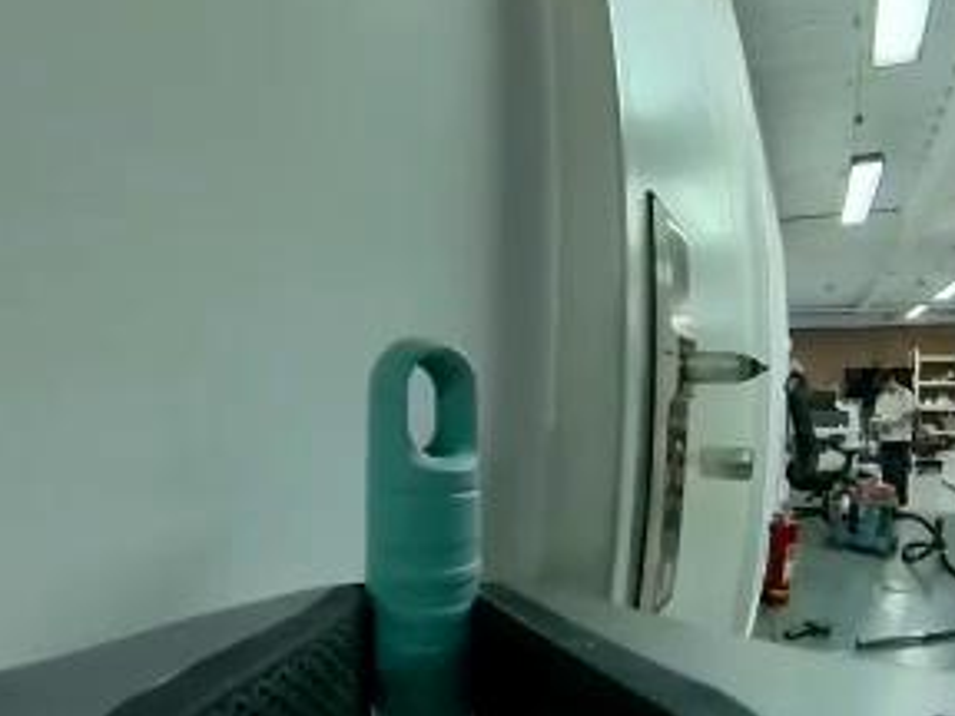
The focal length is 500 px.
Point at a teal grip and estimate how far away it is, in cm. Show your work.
Location: (422, 485)
Edges: (366, 581), (479, 581)
Apparent span = 479 - 366 = 113 px
Physical span ≈ 2.2 cm
Distance = focal length · physical span / apparent span = 500 · 2.2 / 113 = 9.7 cm
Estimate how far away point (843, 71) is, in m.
2.04
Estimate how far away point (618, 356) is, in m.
0.20
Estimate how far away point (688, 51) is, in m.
0.57
